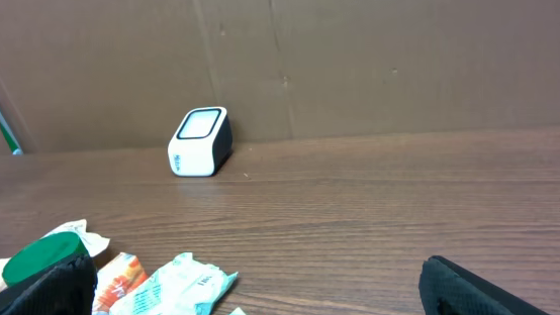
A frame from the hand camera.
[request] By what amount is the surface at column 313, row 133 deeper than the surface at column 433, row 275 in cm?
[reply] 56.0
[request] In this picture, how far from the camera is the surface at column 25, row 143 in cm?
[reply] 91.3
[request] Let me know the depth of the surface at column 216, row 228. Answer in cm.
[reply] 43.4
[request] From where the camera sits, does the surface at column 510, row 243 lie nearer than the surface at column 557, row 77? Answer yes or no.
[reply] Yes
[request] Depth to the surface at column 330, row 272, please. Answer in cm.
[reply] 33.9
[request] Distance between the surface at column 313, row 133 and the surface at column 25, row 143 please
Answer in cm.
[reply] 84.9
